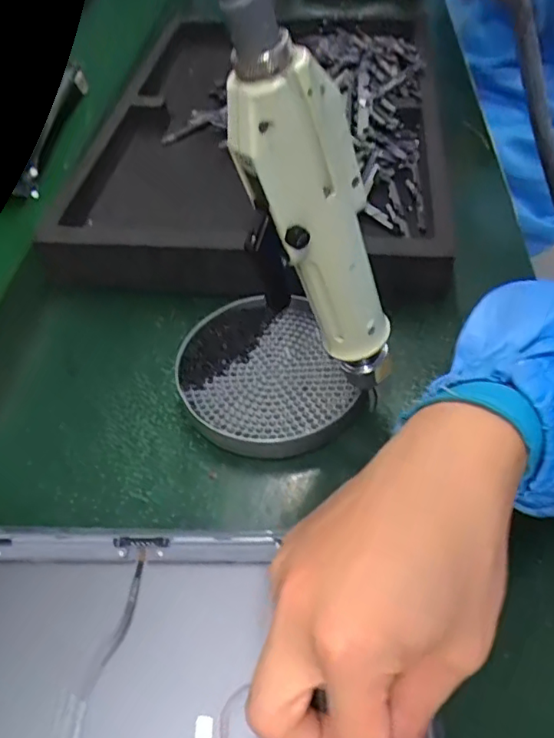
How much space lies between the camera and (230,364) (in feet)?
1.159

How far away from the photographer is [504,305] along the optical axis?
0.264 m

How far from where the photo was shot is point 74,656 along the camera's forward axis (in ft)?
0.818

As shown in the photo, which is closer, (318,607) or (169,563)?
(318,607)

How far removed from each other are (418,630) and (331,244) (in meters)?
0.146

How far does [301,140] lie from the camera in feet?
0.648

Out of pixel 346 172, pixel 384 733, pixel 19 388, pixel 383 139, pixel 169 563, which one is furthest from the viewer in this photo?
pixel 383 139

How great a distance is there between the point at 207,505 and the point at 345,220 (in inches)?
6.49

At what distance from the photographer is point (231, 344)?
36.1 cm

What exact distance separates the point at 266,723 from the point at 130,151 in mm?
443

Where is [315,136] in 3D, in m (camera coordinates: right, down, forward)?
(0.014, -0.082, 0.200)

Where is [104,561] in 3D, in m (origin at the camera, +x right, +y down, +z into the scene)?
(-0.083, 0.093, 0.271)

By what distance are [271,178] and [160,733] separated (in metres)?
0.223

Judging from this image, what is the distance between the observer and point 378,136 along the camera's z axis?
0.453m

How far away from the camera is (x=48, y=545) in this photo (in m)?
0.275

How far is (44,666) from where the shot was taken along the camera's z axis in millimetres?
247

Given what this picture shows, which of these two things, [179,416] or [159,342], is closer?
[179,416]

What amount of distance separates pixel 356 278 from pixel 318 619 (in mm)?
144

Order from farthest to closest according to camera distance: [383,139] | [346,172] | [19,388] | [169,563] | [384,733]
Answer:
1. [383,139]
2. [19,388]
3. [169,563]
4. [346,172]
5. [384,733]

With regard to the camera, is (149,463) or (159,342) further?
(159,342)

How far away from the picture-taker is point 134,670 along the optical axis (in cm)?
24.4

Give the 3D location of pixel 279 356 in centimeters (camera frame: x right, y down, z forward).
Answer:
(0.2, -0.8, 35.6)

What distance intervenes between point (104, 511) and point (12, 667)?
82 millimetres
